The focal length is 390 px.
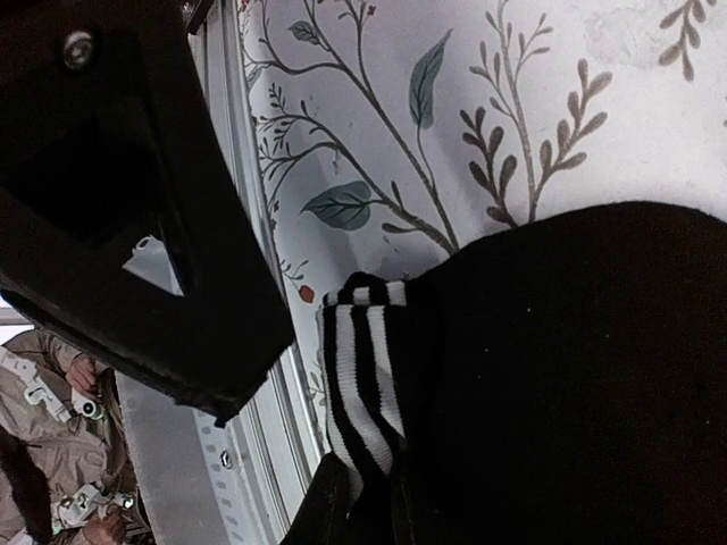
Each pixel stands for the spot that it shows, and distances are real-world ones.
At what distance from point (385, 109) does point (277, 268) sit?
7.2cm

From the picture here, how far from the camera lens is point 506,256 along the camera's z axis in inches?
3.07

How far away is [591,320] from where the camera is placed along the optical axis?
6.4cm

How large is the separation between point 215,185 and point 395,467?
0.227 ft

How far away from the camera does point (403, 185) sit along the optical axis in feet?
0.327

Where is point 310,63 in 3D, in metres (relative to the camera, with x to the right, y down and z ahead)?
(-0.021, -0.078, 0.131)

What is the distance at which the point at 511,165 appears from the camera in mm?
78

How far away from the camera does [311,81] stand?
130 millimetres

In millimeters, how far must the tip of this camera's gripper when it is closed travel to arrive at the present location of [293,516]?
77

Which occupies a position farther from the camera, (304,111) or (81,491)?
(81,491)

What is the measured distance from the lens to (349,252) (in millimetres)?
114

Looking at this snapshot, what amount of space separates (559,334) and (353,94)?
3.60 inches

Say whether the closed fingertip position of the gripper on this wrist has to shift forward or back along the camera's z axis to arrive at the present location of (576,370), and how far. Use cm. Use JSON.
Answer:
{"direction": "back", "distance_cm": 2.8}

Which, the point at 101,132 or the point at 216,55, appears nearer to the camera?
the point at 101,132

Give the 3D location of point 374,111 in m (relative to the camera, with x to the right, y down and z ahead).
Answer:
(0.003, -0.046, 0.107)

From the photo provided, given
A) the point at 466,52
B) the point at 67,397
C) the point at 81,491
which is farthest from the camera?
the point at 67,397

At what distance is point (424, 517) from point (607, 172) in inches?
2.92

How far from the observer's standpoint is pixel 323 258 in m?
0.123

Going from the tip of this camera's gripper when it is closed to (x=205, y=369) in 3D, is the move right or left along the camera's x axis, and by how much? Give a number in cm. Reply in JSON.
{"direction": "left", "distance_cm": 2.4}

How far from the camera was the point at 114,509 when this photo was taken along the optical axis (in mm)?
544

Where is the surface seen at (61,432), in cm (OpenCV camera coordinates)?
(-61.6, 32.9, 56.9)

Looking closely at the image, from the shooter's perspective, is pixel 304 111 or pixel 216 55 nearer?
pixel 304 111

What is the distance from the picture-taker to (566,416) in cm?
6.6

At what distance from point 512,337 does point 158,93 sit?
0.081 metres

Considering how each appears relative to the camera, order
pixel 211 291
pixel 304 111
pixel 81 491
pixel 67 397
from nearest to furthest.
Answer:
pixel 211 291 → pixel 304 111 → pixel 81 491 → pixel 67 397

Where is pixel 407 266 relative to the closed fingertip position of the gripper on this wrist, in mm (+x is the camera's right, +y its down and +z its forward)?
(9, -53, 5)

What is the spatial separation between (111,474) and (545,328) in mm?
850
